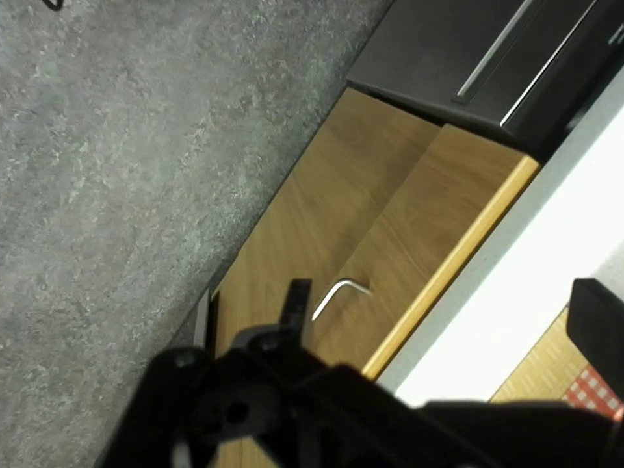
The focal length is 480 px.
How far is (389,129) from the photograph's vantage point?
0.666m

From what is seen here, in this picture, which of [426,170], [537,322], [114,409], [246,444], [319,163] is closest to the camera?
[537,322]

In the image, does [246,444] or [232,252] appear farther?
[232,252]

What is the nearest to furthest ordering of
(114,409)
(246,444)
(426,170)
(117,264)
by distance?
(426,170), (246,444), (117,264), (114,409)

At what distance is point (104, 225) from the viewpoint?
1141 mm

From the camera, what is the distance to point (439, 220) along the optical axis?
1.307 feet

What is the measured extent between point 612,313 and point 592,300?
1.0 centimetres

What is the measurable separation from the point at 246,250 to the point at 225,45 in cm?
44.0

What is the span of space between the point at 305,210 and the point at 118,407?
2.936 ft

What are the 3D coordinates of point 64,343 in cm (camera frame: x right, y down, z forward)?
(-61.8, 27.4, 124.4)

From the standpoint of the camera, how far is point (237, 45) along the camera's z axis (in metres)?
1.034

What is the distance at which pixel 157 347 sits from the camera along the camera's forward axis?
128.3 cm

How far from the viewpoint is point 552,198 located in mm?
319

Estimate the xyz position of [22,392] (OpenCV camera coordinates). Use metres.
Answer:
(-0.743, 0.408, 1.288)

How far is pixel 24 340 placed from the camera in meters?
1.228

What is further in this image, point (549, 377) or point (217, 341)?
point (217, 341)

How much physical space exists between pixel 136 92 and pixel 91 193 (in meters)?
0.251

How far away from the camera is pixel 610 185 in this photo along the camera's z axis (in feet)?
1.044

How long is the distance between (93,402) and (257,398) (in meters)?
1.404

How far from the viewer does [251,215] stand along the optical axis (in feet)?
3.870

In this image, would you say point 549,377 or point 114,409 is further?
point 114,409

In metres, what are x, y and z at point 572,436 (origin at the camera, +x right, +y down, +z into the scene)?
(0.048, 0.037, 0.084)

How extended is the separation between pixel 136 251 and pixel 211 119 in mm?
365
